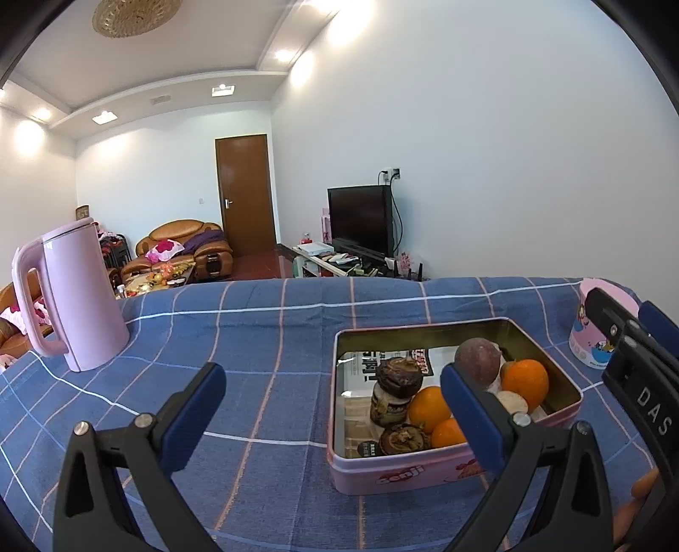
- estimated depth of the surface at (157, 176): 3.13 m
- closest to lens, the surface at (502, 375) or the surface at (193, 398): the surface at (193, 398)
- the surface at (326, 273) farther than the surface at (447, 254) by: 0.65 m
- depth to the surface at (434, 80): 0.99 m
